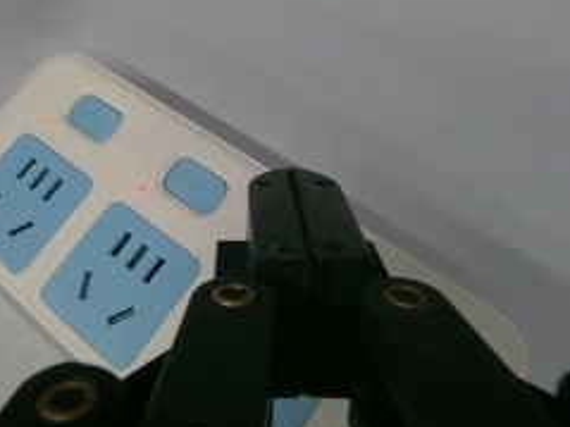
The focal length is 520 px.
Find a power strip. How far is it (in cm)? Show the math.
Position in the image: (89, 192)
Endpoints: (24, 305), (162, 104)
Apparent size = sqrt((162 - 24)**2 + (305 - 104)**2) = 244 px
True size ~ 6.9 cm
Depth = focal length * true size / apparent size = 520 * 6.9 / 244 = 14.7 cm
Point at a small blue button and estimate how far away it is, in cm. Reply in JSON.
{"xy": [94, 118], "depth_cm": 16.0}
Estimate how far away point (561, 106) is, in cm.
16.0
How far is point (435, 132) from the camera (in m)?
0.17
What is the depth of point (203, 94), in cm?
18.9
